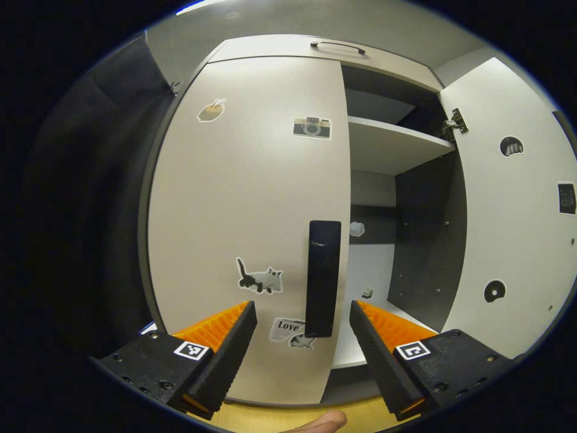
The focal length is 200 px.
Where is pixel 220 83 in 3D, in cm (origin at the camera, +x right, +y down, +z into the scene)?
(-11.2, -23.5, 21.7)

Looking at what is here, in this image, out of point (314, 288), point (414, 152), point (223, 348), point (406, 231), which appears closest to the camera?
point (223, 348)

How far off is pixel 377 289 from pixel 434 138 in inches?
19.60

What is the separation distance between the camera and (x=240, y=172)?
0.205 meters

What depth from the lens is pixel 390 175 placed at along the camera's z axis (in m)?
0.516

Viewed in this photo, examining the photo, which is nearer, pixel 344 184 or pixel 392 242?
pixel 344 184

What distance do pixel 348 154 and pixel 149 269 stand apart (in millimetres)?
302

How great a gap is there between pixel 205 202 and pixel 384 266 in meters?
0.526

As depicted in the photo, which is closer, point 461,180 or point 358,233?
point 461,180

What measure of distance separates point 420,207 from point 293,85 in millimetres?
406

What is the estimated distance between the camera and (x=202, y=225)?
0.201 metres

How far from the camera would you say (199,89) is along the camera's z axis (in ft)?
0.707

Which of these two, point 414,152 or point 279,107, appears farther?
point 414,152

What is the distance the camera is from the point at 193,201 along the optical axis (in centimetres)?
20.2

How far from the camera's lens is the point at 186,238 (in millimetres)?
200

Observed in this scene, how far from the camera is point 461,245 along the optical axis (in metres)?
0.238

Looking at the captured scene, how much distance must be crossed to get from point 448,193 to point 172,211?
0.465m

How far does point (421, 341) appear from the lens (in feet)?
0.190

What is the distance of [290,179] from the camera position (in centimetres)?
20.5

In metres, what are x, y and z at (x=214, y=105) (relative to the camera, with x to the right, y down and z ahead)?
(-0.107, -0.174, 0.212)

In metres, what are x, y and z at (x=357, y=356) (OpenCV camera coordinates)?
(0.118, 0.288, 0.241)

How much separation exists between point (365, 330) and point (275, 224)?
144 mm

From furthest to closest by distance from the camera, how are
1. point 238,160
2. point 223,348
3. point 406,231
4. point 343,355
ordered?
point 406,231 > point 343,355 > point 238,160 > point 223,348
